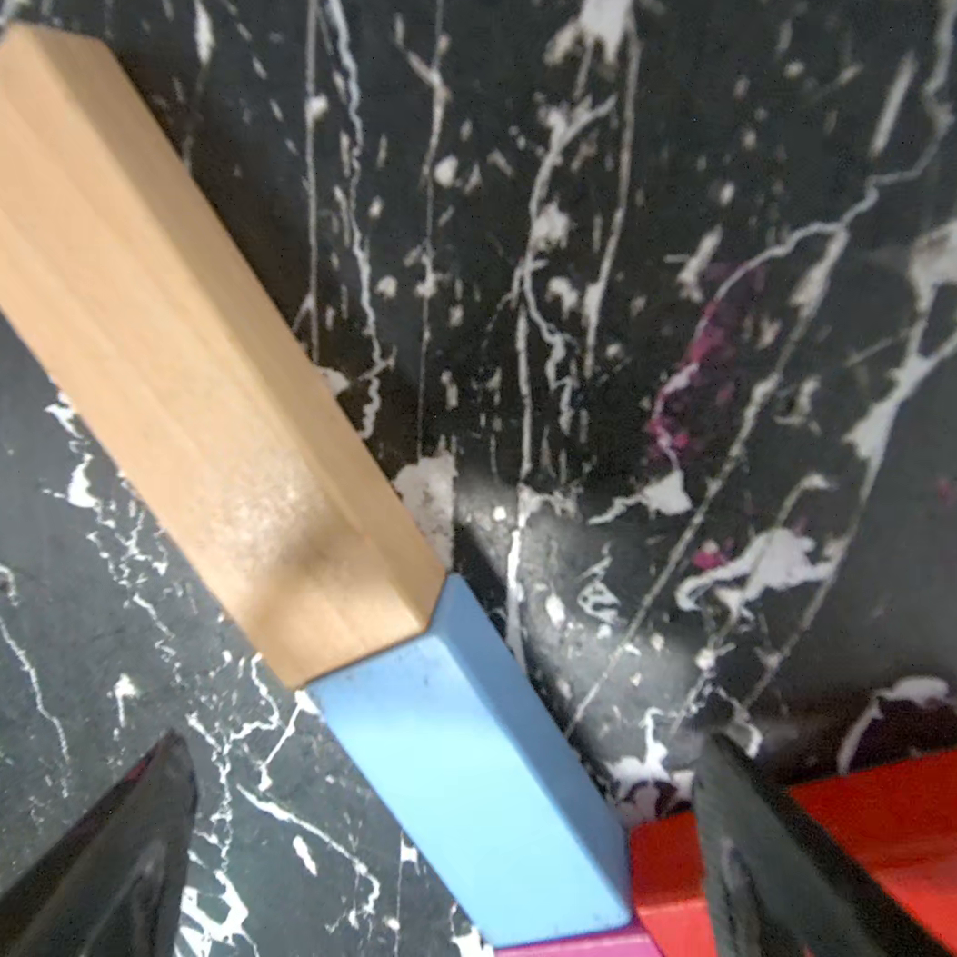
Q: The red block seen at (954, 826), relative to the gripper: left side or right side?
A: Right for the red block seen at (954, 826).
